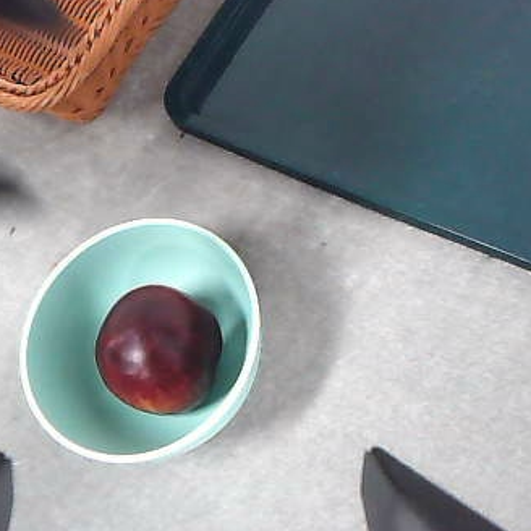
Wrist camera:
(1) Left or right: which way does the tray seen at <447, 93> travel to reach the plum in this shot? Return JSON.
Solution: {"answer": "left"}
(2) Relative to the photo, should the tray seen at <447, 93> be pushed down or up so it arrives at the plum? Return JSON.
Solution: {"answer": "down"}
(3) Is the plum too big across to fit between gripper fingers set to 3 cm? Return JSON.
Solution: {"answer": true}
